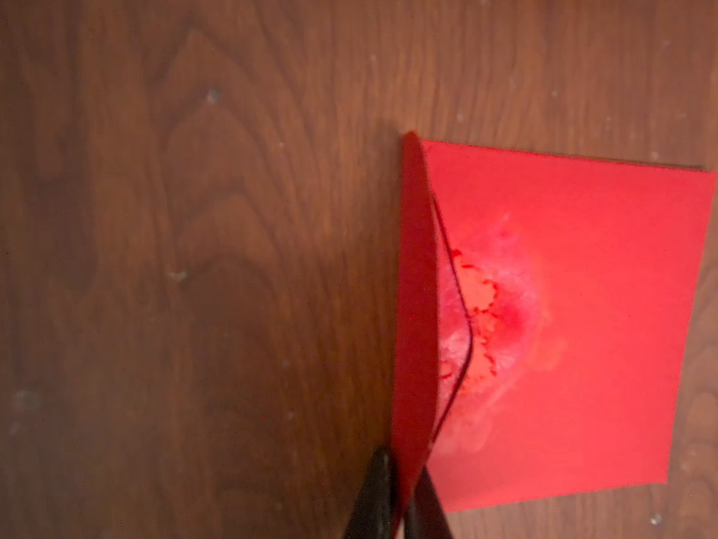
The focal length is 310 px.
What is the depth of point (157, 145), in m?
0.075
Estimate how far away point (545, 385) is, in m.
0.102
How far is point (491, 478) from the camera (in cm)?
10.2
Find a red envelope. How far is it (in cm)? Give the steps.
Location: (576, 237)
Endpoints: (531, 498), (569, 157)
Apparent size = sqrt((569 - 531)^2 + (498 - 157)^2) = 343 px
Physical size: about 10.7 cm
Distance from the camera = focal length * physical size / apparent size = 310 * 10.7 / 343 = 9.7 cm
